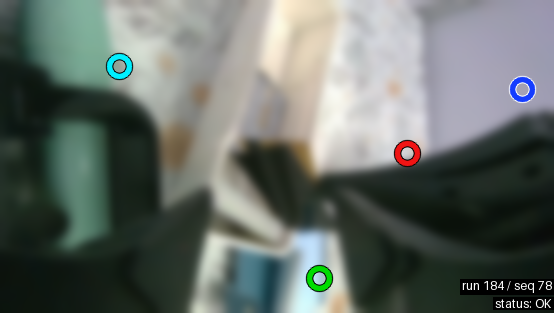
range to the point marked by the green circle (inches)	14
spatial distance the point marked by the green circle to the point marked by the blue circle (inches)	26
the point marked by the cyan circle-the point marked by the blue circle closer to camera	point marked by the cyan circle
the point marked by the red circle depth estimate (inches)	25
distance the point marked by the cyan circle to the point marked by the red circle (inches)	24
